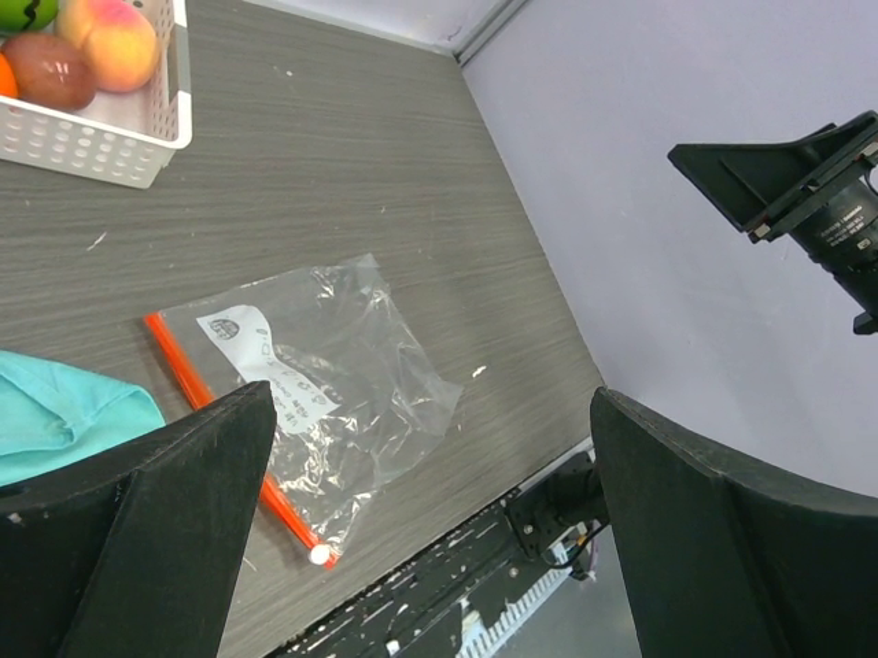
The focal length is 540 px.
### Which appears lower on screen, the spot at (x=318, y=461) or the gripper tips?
The spot at (x=318, y=461) is lower in the image.

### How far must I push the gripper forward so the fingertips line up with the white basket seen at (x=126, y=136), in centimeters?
30.6 centimeters along the approach axis.

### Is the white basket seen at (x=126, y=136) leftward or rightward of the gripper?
Left, as far as I can tell.

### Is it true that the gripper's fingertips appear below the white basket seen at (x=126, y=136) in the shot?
Yes.

